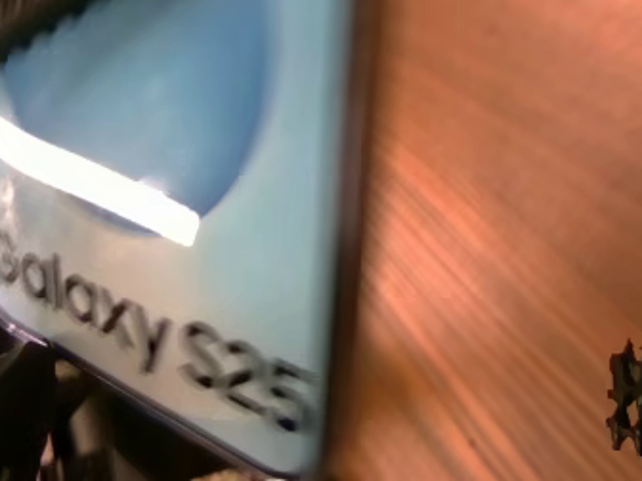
How distant is the phone at <167, 125> from the gripper fingertips?
A) 4.9 centimeters
B) 9.7 centimeters
A
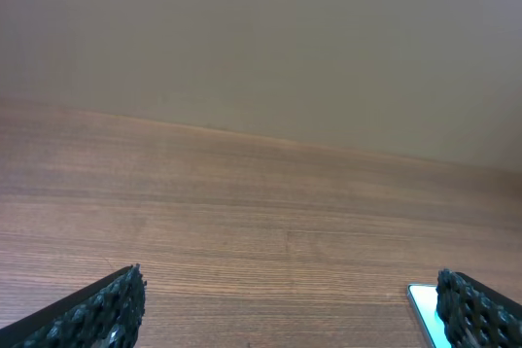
How distant is the phone from the gripper fingertips?
A) 47.4 centimeters
B) 29.0 centimeters
C) 17.7 centimeters
D) 10.8 centimeters
B
